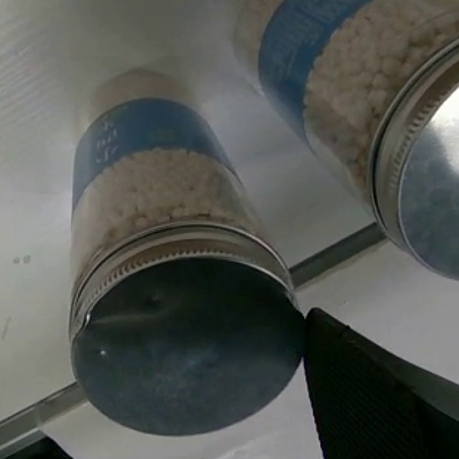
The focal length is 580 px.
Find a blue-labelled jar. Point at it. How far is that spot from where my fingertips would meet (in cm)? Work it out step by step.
Where the fingertips would meet: pixel (131, 315), depth ≈ 14.9 cm
Blue-labelled jar: pixel (186, 322), depth ≈ 13.1 cm
Forward = object depth − fingertip depth = 13.1 − 14.9 = -1.8 cm
Right of the fingertips ≈ 1.3 cm
Down from the fingertips ≈ 0.0 cm
Total distance = √(forward² + right² + down²) = √((-1.8)² + 1.3² + 0.0²) = 2.2 cm
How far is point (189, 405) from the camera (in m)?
0.144
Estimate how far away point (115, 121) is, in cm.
20.2
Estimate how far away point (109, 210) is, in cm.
15.3
